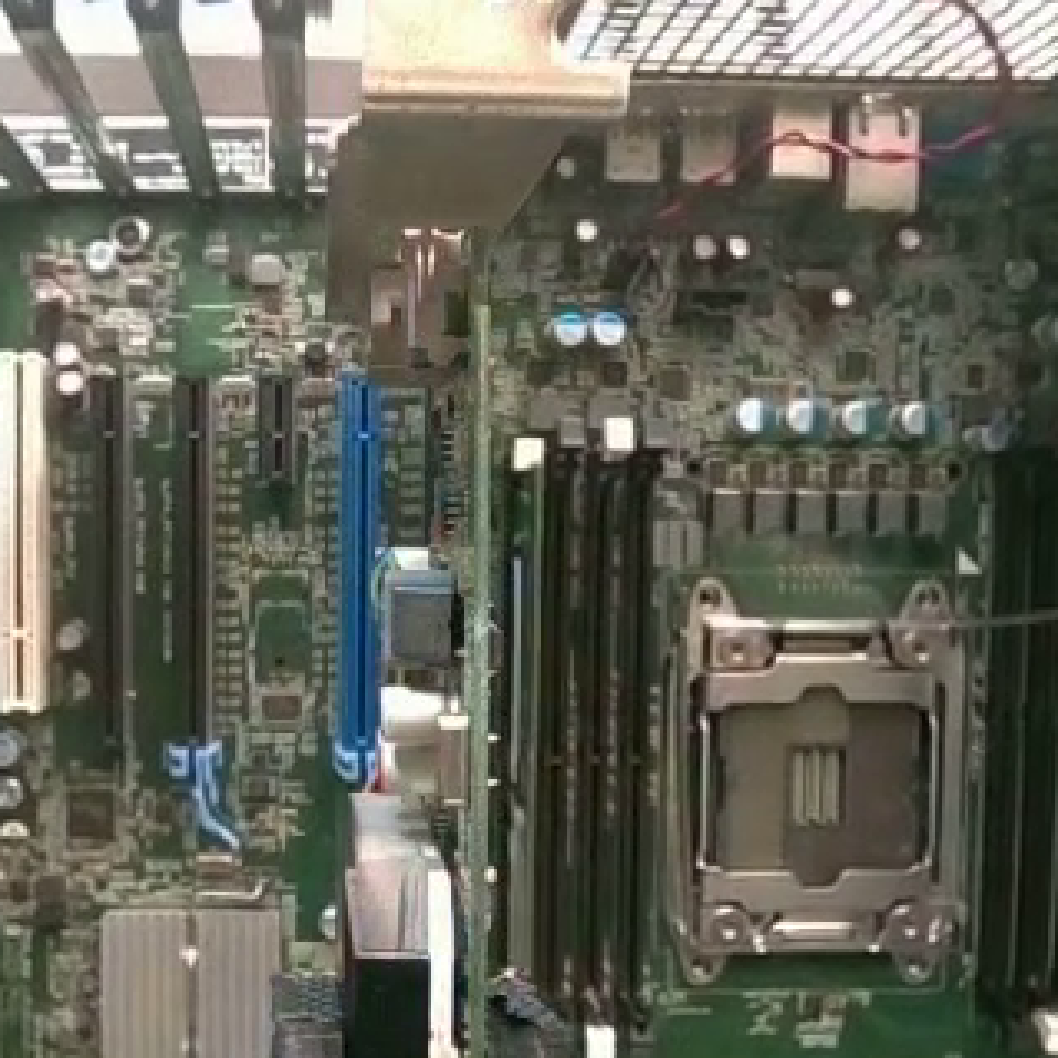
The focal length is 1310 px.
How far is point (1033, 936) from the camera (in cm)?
33.1
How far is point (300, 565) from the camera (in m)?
0.33
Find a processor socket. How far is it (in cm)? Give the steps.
Location: (824, 787)
Edge pixels: (817, 621), (817, 953)
Size in the image = 953 − 621 = 332 px
Physical size ≈ 8.4 cm
Distance from the camera = focal length × physical size ÷ size in the image = 1310 × 8.4 ÷ 332 = 33.1 cm
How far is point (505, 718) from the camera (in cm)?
32.3
